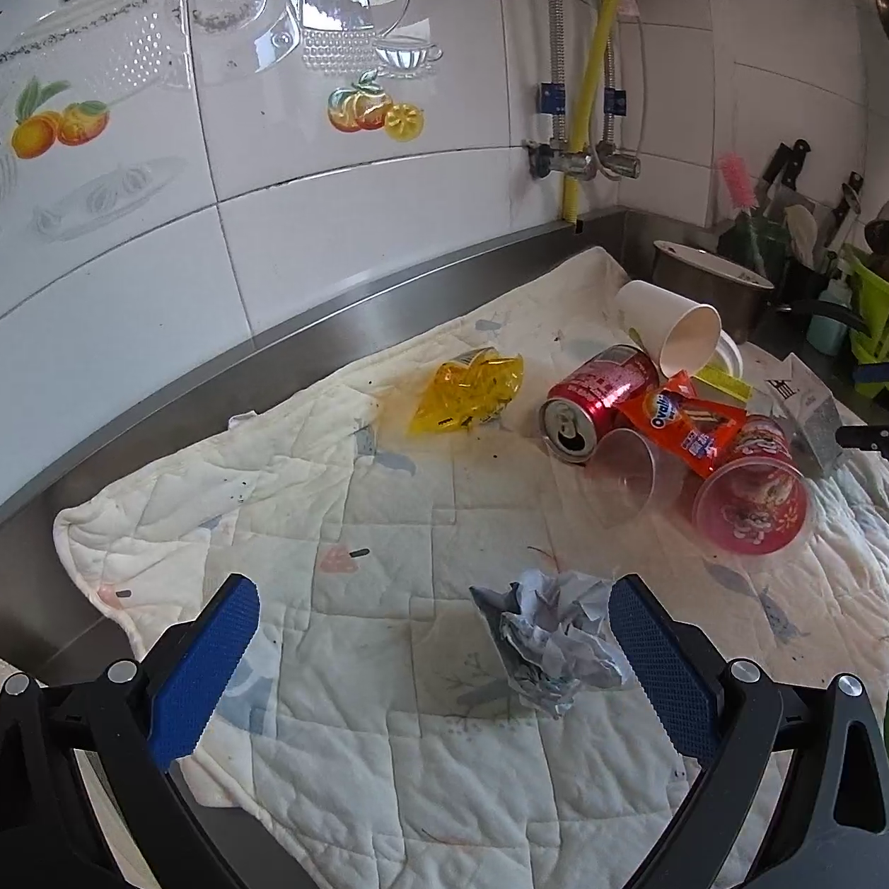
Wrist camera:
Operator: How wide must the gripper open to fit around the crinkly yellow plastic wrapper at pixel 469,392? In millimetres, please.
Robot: 57
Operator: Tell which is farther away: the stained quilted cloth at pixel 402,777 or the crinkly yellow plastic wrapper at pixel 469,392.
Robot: crinkly yellow plastic wrapper
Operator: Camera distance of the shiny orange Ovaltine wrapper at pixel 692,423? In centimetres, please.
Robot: 27.5
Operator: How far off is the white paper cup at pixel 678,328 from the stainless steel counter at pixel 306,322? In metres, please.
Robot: 0.299
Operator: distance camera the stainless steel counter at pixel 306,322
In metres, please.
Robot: 0.310
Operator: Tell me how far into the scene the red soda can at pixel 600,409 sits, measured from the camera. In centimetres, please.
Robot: 29.5
